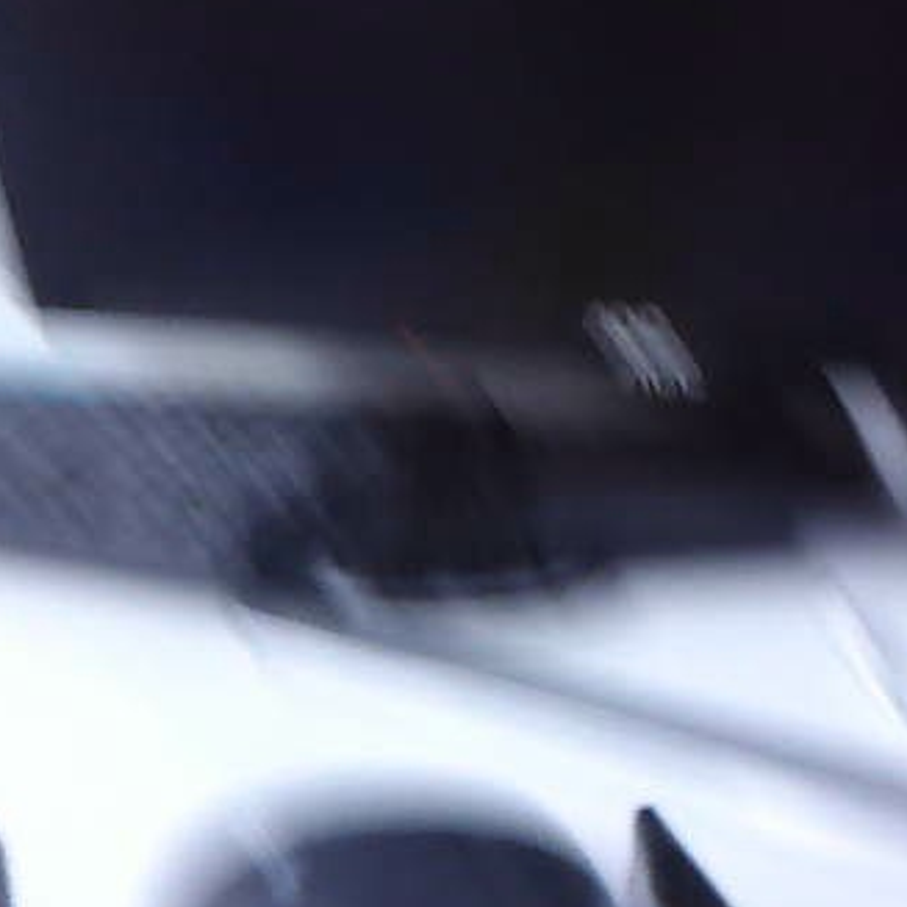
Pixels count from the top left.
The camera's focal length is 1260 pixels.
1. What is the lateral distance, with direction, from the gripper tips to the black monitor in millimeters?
The lateral move that lines the hand up with the black monitor is 5 mm right.
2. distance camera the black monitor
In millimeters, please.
Measured from the camera, the black monitor is 320 mm away.
